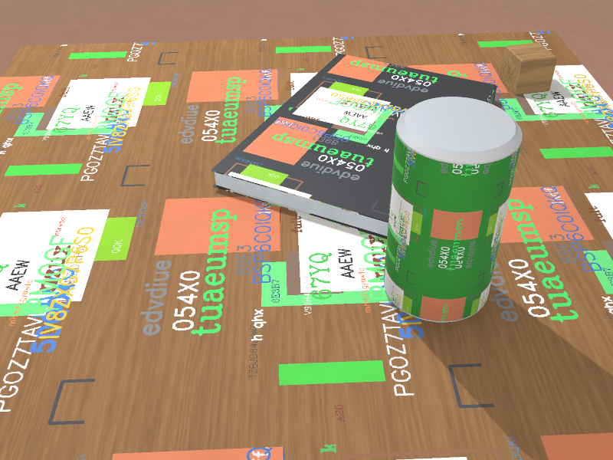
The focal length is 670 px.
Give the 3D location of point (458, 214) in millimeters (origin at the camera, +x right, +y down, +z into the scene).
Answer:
(80, -8, 354)

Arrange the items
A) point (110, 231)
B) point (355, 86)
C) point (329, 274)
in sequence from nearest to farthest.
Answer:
point (329, 274), point (110, 231), point (355, 86)

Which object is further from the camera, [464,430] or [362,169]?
[362,169]

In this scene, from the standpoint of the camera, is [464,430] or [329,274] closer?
[464,430]

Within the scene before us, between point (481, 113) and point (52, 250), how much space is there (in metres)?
0.301

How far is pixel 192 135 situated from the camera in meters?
0.587

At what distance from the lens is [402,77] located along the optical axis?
0.633 meters

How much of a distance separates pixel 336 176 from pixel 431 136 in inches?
6.53

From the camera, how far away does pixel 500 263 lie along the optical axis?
0.452 m

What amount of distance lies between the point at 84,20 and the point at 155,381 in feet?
7.452

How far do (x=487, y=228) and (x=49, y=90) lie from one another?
1.557 ft

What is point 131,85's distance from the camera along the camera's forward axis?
0.662m

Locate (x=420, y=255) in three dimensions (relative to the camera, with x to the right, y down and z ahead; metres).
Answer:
(0.064, 0.014, 0.379)

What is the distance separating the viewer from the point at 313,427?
1.160 ft

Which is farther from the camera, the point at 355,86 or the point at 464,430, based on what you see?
the point at 355,86

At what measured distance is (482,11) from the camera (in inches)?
94.19

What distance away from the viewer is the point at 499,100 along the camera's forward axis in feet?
2.063

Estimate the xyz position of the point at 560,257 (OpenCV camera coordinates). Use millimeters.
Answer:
(172, 18, 456)

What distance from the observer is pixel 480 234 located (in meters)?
0.366

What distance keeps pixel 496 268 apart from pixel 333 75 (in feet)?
0.906

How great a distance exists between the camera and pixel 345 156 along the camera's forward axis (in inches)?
20.79

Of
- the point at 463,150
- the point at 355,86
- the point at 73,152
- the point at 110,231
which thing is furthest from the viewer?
the point at 355,86

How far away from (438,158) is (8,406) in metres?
0.265
